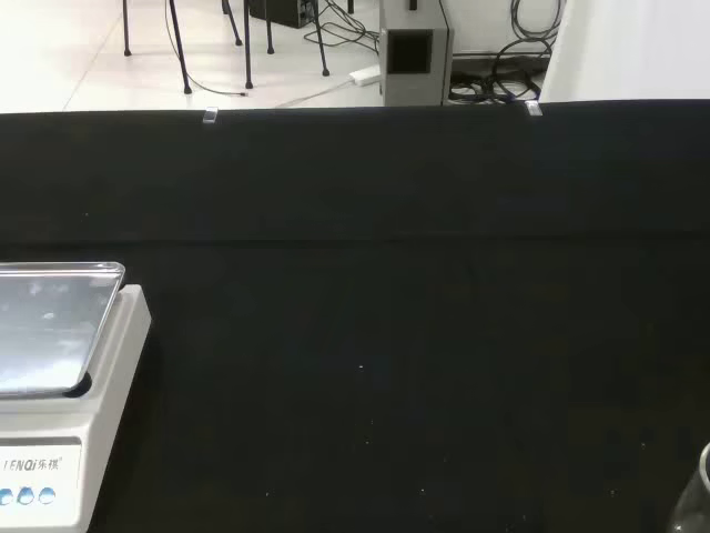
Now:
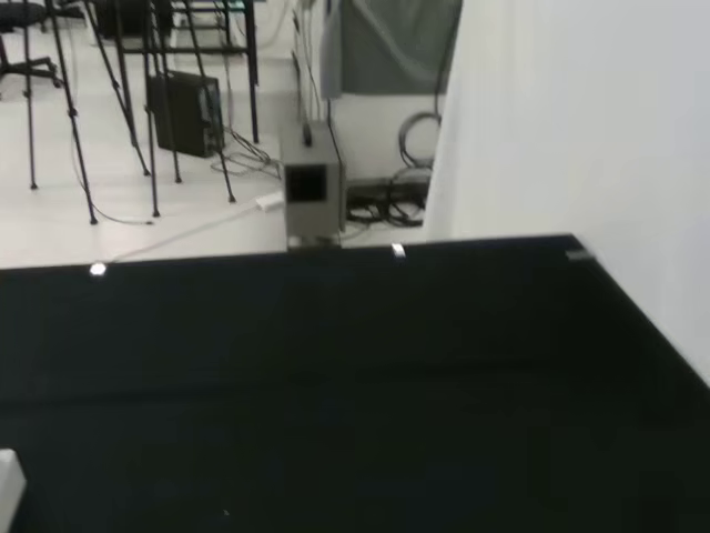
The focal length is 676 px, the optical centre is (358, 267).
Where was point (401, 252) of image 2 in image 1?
[536, 110]
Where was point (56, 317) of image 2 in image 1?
[170, 161]
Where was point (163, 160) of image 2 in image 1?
[255, 29]
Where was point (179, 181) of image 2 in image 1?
[271, 52]
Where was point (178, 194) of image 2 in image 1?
[271, 66]
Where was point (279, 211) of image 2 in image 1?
[375, 86]
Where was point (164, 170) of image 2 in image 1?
[257, 40]
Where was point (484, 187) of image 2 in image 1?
[621, 50]
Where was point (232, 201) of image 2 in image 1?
[326, 74]
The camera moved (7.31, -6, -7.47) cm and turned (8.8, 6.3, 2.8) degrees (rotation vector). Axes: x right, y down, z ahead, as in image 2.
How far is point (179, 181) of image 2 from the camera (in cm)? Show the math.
Match in image 1: (271, 52)
Lens distortion: small
Without the rotation = (271, 52) rotated by (-8.8, -6.3, -2.8) degrees = (191, 165)
Disparity in y = 165 - 181 = -16 px
Pixels from centre = 165 - 267 = -102 px
Depth = (focal length × move down - pixels from centre × move ahead) / disparity = (676 × (-6) - (-102) × (-7.47)) / (-16) = (-4056 - 761.94) / (-16) = -4817.94 / (-16) = 301.1 cm
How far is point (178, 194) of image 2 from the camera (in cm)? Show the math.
Match in image 1: (271, 66)
Lens distortion: small
Without the rotation = (271, 66) rotated by (-8.8, -6.3, -2.8) degrees = (191, 178)
Disparity in y = 178 - 194 = -16 px
Pixels from centre = 178 - 267 = -89 px
Depth = (focal length × move down - pixels from centre × move ahead) / disparity = (676 × (-6) - (-89) × (-7.47)) / (-16) = (-4056 - 664.83) / (-16) = -4720.83 / (-16) = 295.1 cm
